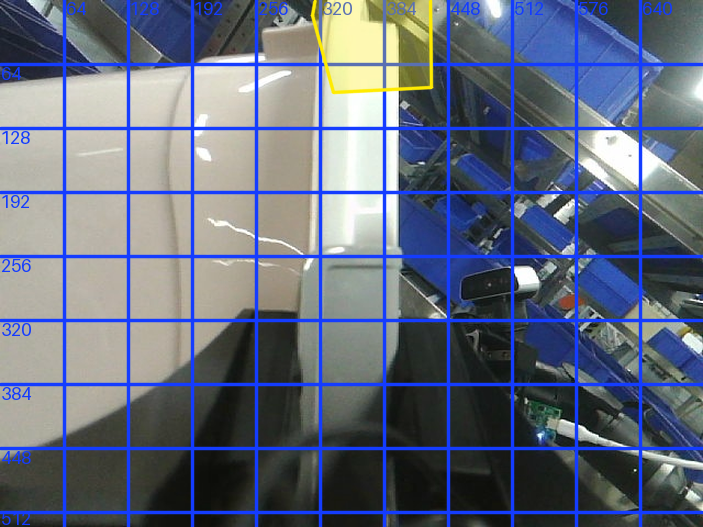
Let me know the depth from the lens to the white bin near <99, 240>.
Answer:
14.7 centimetres
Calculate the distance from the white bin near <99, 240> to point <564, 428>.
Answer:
46.8 centimetres
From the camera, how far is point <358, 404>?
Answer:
9.4 centimetres
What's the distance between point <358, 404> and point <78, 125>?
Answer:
11.8 centimetres
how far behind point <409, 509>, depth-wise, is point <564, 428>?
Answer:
41.2 centimetres
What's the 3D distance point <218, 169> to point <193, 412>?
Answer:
8.3 centimetres
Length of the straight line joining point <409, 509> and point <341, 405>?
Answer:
1.9 centimetres
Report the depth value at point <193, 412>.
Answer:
7.4 centimetres
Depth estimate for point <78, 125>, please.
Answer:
15.7 centimetres
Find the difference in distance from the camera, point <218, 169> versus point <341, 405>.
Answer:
5.2 centimetres
